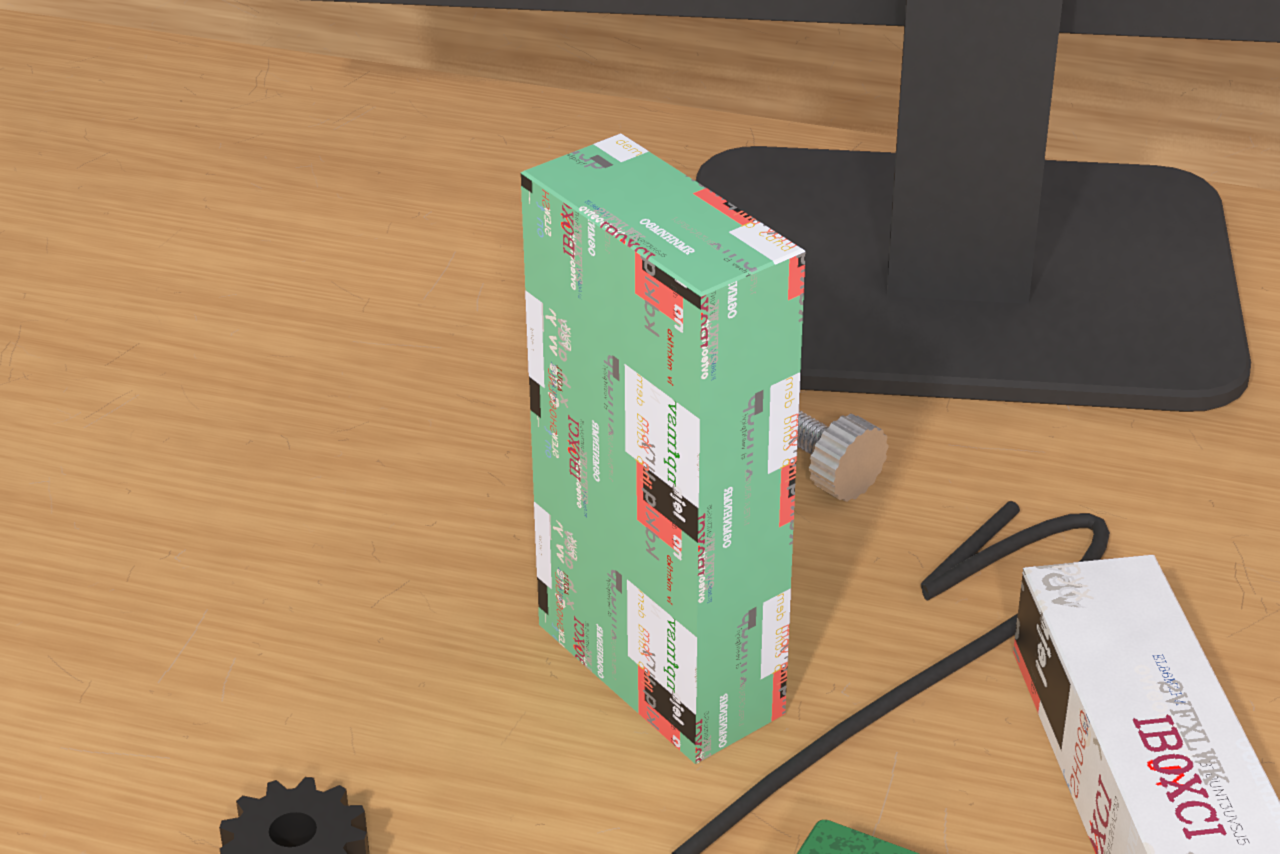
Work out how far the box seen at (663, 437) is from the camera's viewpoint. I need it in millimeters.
659 mm.
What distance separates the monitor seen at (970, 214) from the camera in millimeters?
886 mm.
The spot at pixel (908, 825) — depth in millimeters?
697 mm.
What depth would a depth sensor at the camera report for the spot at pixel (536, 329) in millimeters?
695 mm.
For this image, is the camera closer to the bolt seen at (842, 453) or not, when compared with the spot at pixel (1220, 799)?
No.
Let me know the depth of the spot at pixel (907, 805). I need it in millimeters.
704 mm.
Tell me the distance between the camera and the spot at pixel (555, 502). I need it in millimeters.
727 mm.
